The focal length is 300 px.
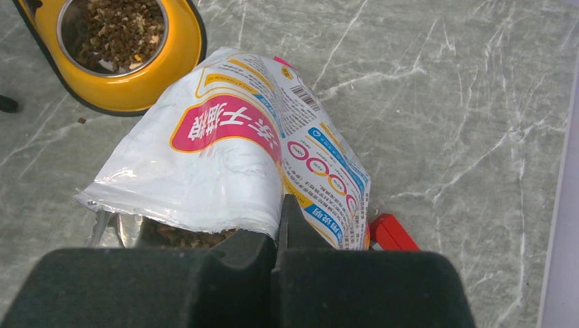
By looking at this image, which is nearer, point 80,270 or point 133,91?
point 80,270

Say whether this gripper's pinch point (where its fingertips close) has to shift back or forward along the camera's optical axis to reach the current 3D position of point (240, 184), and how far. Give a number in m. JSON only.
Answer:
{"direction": "back", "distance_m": 0.025}

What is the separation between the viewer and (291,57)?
0.443 m

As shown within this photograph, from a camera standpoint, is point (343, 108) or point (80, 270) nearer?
point (80, 270)

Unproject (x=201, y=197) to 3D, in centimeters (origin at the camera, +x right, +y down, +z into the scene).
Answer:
(-4.2, 1.6, 13.4)

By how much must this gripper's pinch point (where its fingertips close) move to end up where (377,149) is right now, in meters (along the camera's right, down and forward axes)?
(0.127, -0.037, 0.283)

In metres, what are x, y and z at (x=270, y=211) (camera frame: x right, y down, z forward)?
(-0.010, 0.019, 0.114)

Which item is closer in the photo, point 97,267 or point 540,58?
point 97,267

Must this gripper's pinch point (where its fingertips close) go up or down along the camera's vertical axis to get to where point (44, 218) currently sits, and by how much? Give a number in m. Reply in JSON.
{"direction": "down", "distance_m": 0.055}

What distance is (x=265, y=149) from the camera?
13.8 cm

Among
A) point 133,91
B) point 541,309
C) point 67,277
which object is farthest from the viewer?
point 541,309

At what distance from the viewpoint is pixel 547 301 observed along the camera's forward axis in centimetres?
41.9

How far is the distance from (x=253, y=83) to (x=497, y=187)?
423 millimetres

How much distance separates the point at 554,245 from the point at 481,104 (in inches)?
9.20

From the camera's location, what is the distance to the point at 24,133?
40.2cm

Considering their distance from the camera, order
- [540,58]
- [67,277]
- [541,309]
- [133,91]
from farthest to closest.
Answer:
[540,58]
[541,309]
[133,91]
[67,277]

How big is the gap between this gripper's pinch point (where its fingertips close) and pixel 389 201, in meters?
0.310

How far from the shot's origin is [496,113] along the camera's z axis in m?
0.454

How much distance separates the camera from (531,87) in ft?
1.524

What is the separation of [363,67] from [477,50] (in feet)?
0.624

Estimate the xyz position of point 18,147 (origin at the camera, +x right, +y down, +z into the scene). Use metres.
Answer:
(-0.377, -0.020, 0.399)

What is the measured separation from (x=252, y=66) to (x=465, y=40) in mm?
419

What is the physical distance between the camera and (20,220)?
387 mm

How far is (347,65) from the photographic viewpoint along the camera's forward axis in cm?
44.8

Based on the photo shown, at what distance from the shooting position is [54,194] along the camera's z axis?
39.4cm

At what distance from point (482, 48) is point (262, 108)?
1.522ft

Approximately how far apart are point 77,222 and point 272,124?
0.374 meters
